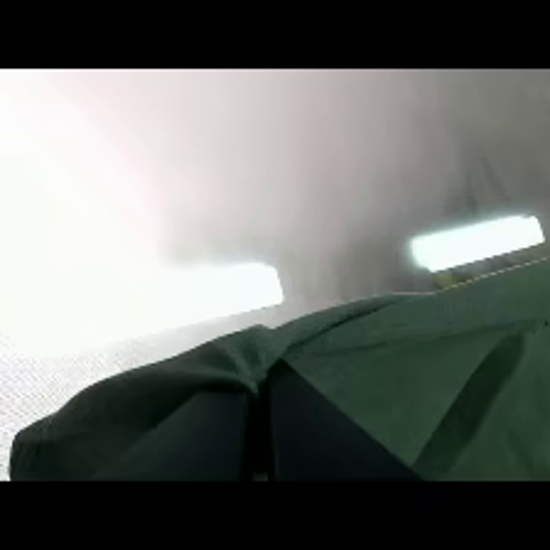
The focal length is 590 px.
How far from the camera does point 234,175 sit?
1.178 feet

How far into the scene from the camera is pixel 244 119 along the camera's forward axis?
1.222 feet

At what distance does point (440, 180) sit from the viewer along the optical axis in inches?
17.74

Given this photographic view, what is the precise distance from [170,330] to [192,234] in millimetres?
58

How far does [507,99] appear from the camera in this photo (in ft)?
1.703

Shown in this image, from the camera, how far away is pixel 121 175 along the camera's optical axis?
12.69 inches

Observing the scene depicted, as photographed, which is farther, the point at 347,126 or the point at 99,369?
the point at 347,126

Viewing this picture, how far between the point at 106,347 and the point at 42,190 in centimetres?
8.6

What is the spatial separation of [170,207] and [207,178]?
0.106 feet

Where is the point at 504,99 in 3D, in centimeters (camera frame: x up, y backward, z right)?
(16.2, -51.7, 21.8)

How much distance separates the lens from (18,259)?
0.935ft

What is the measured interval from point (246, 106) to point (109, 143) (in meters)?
0.098

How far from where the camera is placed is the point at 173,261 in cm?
32.4

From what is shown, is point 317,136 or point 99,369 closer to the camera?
point 99,369

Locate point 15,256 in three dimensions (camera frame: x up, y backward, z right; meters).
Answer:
(0.014, -0.285, -0.116)

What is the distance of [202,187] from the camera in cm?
34.6

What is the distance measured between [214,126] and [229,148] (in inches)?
0.63

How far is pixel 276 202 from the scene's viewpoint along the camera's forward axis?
0.369 meters

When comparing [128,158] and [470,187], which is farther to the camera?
[470,187]

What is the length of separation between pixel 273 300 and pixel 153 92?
141 mm

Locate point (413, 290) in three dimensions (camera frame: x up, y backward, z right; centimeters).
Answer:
(-0.4, -41.0, 11.0)
